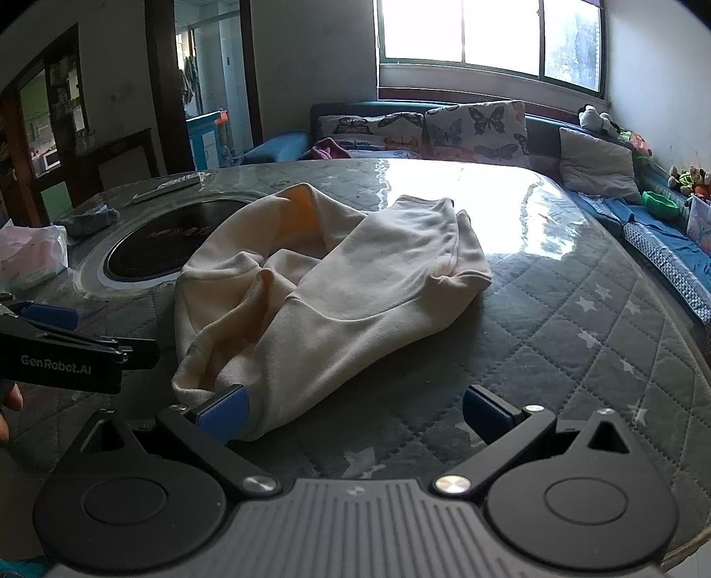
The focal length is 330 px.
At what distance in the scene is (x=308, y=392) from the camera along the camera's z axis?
7.02 inches

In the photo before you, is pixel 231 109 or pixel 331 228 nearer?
pixel 331 228

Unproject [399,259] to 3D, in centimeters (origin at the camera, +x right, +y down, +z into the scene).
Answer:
(3.9, -4.2, 29.0)

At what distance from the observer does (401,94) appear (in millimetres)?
1952

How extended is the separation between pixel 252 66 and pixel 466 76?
5.317ft

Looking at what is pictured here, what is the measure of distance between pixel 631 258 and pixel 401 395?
374 mm

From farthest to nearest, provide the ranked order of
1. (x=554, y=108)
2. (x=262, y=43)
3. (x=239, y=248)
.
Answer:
1. (x=554, y=108)
2. (x=262, y=43)
3. (x=239, y=248)

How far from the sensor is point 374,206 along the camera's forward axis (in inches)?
16.85

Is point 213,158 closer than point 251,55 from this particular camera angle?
No

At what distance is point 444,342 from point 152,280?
0.31 m

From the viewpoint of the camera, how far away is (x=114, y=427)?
0.217ft

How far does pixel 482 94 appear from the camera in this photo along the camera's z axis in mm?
1947

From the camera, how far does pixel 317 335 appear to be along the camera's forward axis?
196 millimetres

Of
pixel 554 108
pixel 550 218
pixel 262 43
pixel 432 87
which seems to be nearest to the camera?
pixel 550 218

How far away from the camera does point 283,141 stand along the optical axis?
1.54 metres

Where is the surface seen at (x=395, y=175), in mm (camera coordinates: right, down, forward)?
(70, -228, 541)

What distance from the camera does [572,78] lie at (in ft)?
6.31

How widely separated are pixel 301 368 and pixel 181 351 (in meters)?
0.09

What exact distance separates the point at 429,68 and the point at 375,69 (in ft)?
2.36

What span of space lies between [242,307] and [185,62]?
415.4cm

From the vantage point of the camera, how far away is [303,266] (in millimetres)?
279

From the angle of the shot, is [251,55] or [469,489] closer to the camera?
[469,489]

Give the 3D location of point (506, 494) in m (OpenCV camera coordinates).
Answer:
(0.028, 0.035, 0.050)
